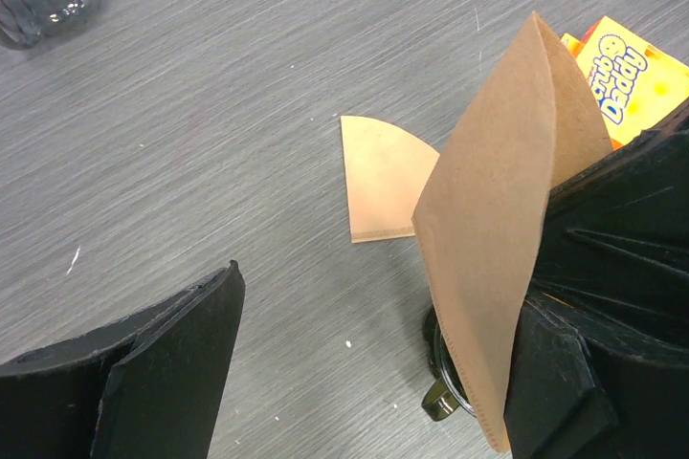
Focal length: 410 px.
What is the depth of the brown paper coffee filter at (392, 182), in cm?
38.5
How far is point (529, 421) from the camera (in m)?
0.106
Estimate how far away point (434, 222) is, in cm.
16.0
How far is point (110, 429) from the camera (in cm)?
7.2
